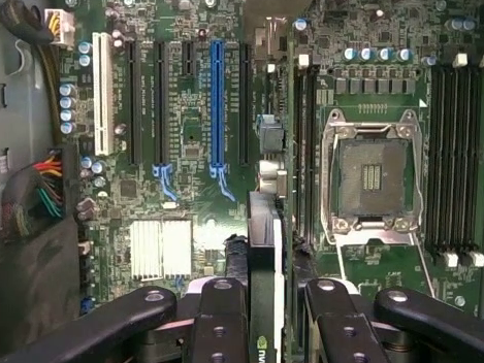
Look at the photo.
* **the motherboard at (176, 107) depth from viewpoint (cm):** 30
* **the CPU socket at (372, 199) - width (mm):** 75
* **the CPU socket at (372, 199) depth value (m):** 0.31
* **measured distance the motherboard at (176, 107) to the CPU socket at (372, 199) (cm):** 16
